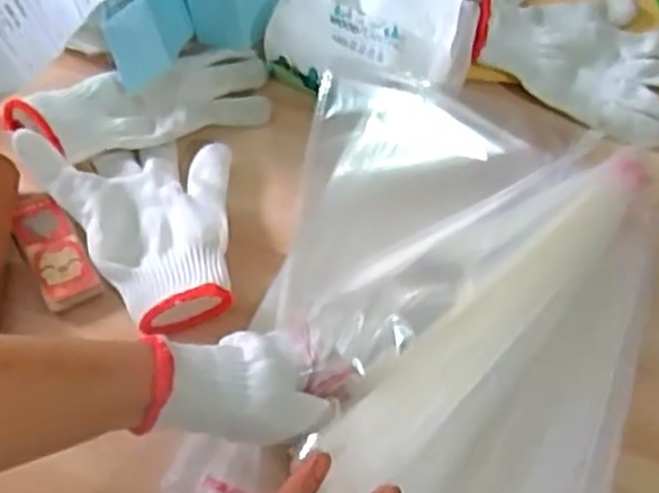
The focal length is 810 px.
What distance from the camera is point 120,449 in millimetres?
484

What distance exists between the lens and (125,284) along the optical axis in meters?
0.542

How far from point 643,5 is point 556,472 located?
0.438 m

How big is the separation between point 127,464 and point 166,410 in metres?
0.080

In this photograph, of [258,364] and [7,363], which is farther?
[258,364]

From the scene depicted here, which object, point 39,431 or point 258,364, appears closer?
point 39,431

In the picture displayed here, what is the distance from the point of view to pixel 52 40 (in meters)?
0.606

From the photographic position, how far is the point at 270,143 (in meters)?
0.626

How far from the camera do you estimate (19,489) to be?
0.472m

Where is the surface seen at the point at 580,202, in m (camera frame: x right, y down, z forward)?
(0.170, -0.030, 0.545)

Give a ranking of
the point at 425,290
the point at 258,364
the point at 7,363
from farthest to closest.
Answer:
1. the point at 425,290
2. the point at 258,364
3. the point at 7,363

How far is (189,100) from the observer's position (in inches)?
24.44

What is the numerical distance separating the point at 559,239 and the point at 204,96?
28.8 centimetres

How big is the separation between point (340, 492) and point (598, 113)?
386 millimetres

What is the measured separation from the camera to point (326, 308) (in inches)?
17.66

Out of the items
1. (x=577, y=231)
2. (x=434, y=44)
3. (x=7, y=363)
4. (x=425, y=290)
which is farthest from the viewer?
(x=434, y=44)

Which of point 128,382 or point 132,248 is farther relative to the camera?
point 132,248

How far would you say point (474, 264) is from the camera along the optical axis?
1.624 ft

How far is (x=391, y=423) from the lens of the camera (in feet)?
1.470

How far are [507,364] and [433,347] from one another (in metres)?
0.044

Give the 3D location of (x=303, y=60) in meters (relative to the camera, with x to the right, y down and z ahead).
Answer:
(-0.020, -0.141, 0.613)

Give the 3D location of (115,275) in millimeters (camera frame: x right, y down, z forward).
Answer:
(-143, 20, 541)

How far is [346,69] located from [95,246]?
0.733ft
